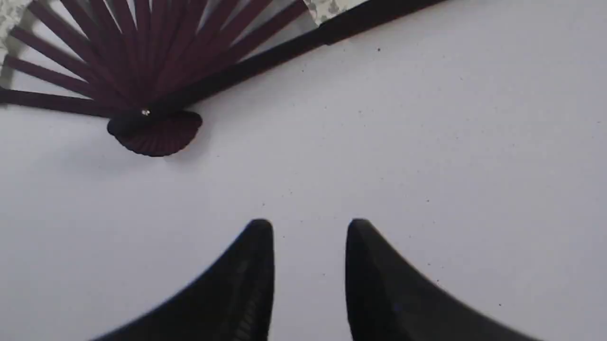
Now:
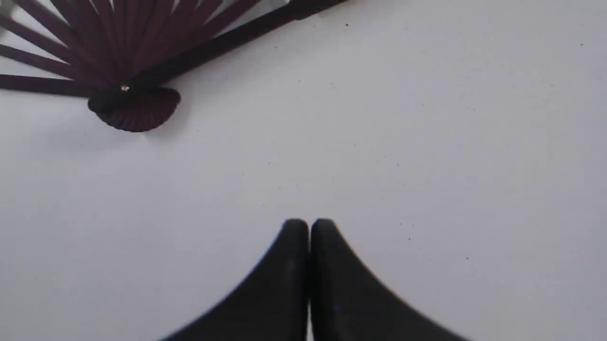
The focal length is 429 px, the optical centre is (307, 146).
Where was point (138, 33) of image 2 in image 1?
[161, 54]
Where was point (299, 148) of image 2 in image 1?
[324, 178]
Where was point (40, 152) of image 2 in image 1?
[56, 171]
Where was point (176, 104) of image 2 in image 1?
[198, 128]
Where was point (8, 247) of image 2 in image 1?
[21, 269]
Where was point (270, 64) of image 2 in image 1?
[296, 89]
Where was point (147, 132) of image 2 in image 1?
[167, 156]
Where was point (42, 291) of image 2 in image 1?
[54, 315]
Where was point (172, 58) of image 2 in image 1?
[196, 82]
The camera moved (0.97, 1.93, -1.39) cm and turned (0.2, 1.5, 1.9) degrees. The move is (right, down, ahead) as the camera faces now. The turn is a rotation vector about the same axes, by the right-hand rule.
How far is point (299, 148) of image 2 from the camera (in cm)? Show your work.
Same point in image 1: (324, 178)
Lens distortion: small
Without the rotation = (324, 178) rotated by (-0.2, -1.5, -1.9) degrees = (314, 179)
Disparity in y = 179 - 148 = 31 px
Pixels from centre = 179 - 146 = 33 px
Depth = (focal length · move down - pixels from centre · move ahead) / disparity = (429 · 1.93 - 33 · (-1.39)) / 31 = (827.97 - (-45.87)) / 31 = 873.84 / 31 = 28.2 cm
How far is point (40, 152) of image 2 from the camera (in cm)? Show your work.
Same point in image 1: (56, 171)
Lens distortion: small
Without the rotation = (56, 171) rotated by (-0.2, -1.5, -1.9) degrees = (42, 182)
Disparity in y = 182 - 152 = 30 px
Pixels from centre = 182 - 146 = 36 px
Depth = (focal length · move down - pixels from centre · move ahead) / disparity = (429 · 1.93 - 36 · (-1.39)) / 30 = (827.97 - (-50.04)) / 30 = 878.01 / 30 = 29.3 cm
